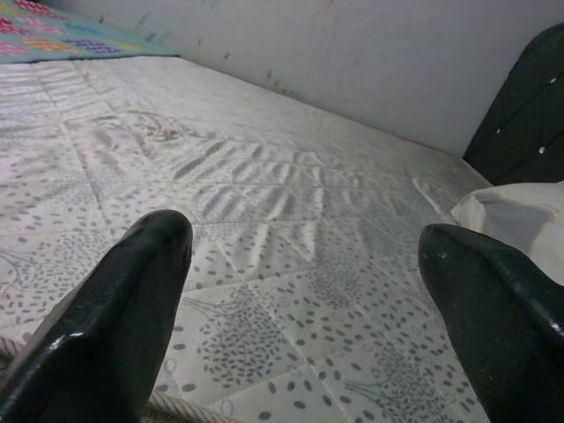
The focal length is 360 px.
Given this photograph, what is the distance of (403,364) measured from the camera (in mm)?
325

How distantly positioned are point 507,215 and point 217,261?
0.491m

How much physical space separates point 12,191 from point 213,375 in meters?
0.285

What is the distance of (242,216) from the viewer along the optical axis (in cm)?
46.4

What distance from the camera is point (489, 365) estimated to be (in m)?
0.071

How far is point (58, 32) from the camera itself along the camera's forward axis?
1.066 meters

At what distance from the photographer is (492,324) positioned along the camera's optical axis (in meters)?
0.070

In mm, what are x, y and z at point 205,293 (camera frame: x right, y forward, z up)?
(-73, 320, -74)

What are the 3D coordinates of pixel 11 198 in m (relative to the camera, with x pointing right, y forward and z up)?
(-0.272, 0.348, 0.012)

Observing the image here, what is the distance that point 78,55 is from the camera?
36.57 inches

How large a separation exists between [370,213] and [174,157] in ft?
1.124

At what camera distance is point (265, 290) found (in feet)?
1.149

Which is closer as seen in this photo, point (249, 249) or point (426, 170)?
point (249, 249)

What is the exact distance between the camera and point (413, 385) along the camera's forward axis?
307 mm

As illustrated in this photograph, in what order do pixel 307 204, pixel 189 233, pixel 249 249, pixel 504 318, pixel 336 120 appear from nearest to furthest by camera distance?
pixel 504 318 → pixel 189 233 → pixel 249 249 → pixel 307 204 → pixel 336 120

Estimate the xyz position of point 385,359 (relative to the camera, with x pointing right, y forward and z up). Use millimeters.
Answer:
(90, 322, -134)

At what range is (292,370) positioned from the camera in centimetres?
27.8

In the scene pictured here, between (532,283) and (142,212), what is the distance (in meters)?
0.392

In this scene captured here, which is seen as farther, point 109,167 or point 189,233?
point 109,167

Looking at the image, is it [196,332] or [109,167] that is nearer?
[196,332]

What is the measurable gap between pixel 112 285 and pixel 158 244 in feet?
0.052

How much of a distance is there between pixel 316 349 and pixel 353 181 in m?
0.492

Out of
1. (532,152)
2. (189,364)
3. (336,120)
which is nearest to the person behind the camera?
(189,364)
